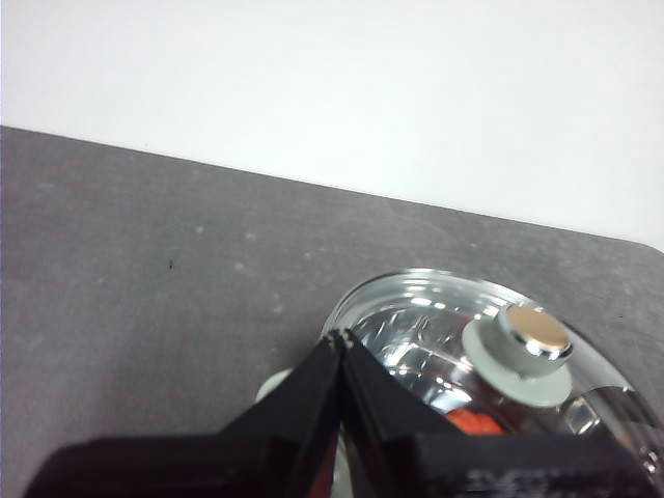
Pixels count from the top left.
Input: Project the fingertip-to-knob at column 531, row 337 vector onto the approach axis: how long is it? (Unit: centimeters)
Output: 13.0
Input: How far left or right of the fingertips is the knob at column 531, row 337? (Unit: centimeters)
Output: right by 10.8
